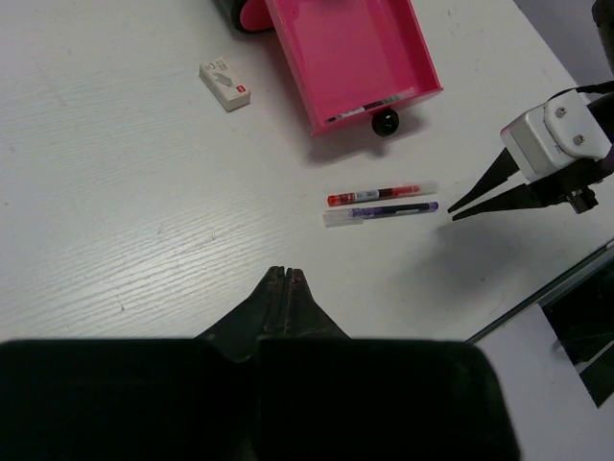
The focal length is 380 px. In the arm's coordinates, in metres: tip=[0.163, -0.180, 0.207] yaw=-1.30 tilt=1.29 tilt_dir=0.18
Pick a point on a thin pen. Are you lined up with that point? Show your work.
Thin pen: at (369, 108)
Spot straight below the gripper: (223, 337)
Gap right in the image ≈ 0.122 m
Gap up in the image ≈ 0.227 m
Image right, in the arm's axes = (cos(yaw), sin(yaw)) = (cos(-1.30), sin(-1.30)) = (0.267, -0.964)
Image up, in the arm's axes = (-sin(yaw), cos(yaw)) = (0.964, 0.267)
Move = gap right · image right + gap up · image up = 0.122 · (0.267, -0.964) + 0.227 · (0.964, 0.267) = (0.251, -0.057) m
New position = tip + move = (0.163, -0.180) + (0.251, -0.057) = (0.414, -0.237) m
Distance to move = √(0.251² + (-0.057)²) = 0.257 m
Lined up (within 0.02 m)? 0.257 ≥ 0.02, so no
